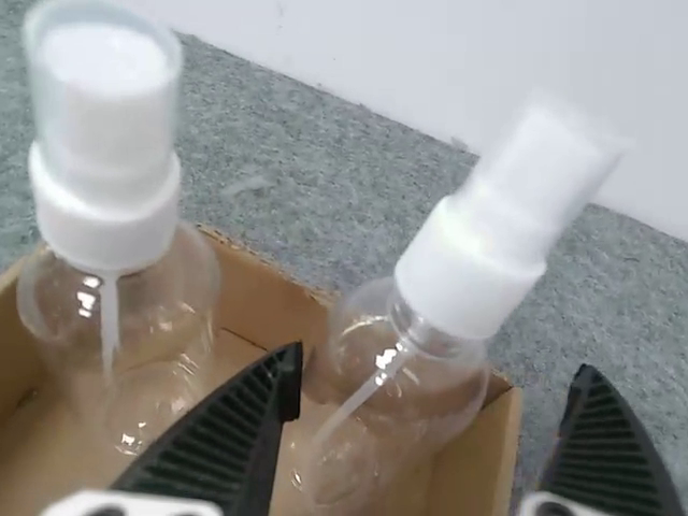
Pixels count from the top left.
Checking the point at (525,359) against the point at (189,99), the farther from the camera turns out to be the point at (189,99).
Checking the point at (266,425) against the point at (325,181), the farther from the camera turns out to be the point at (325,181).
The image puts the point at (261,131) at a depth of 0.290 metres.
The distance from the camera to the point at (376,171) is 0.295 metres.
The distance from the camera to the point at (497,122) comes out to 0.303 metres.
